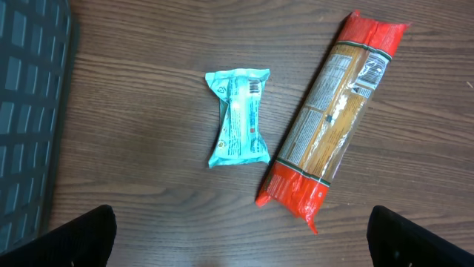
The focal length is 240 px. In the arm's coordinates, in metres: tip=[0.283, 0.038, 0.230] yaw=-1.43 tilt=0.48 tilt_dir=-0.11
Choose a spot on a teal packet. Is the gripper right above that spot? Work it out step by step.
Teal packet: at (235, 84)
Going straight down, the gripper lands at: (215, 161)
Gap right in the image ~ 0.024 m
Gap up in the image ~ 0.097 m
Image right, in the arm's axes = (cos(yaw), sin(yaw)) = (cos(-1.43), sin(-1.43)) = (0.140, -0.990)
Image up, in the arm's axes = (-sin(yaw), cos(yaw)) = (0.990, 0.140)
Move = gap right * image right + gap up * image up = 0.024 * (0.140, -0.990) + 0.097 * (0.990, 0.140) = (0.099, -0.010) m
New position = tip + move = (0.283, 0.038) + (0.099, -0.010) = (0.382, 0.028) m
Distance to move = sqrt(0.099**2 + (-0.010)**2) = 0.100 m
Lined up (within 0.02 m)? 0.100 >= 0.02, so no
